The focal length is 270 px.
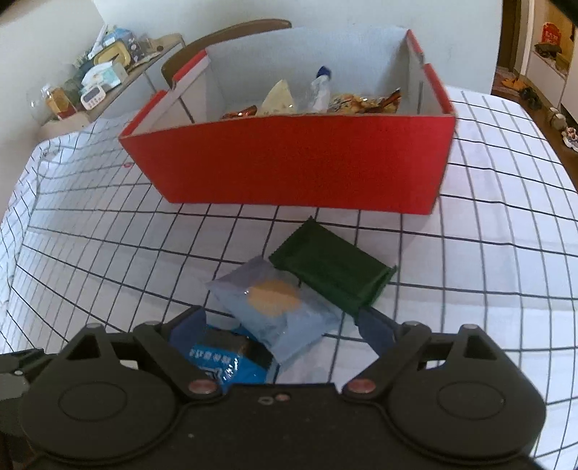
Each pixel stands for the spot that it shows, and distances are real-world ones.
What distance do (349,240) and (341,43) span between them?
0.25 metres

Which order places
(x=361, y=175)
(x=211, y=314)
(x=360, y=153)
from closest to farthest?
(x=360, y=153)
(x=361, y=175)
(x=211, y=314)

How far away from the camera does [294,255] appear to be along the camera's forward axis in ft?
0.70

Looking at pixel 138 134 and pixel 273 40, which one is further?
pixel 273 40

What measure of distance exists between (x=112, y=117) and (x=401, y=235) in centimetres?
82.0

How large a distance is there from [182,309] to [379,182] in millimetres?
196

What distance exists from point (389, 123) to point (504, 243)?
0.523 feet

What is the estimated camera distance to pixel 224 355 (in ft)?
0.50

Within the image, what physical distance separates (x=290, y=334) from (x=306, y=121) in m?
0.13

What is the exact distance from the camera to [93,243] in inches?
11.92

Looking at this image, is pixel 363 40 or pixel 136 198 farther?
pixel 136 198

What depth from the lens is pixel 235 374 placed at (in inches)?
5.87

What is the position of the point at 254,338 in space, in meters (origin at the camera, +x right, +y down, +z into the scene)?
(-0.019, 0.060, 0.167)

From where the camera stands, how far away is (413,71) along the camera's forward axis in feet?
0.72

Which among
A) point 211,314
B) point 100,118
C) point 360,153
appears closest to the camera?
point 360,153

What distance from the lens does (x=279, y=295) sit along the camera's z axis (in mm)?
181

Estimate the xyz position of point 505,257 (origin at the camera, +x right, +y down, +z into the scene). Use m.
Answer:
(0.194, 0.010, 0.176)

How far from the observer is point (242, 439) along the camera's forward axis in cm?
4.2

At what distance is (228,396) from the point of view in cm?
5.4

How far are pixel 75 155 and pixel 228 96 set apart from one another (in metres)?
0.46

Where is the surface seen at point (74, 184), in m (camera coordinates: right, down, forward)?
(-0.425, -0.127, 0.416)

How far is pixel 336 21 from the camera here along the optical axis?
28.00 inches

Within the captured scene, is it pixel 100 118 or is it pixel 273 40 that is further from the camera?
pixel 100 118
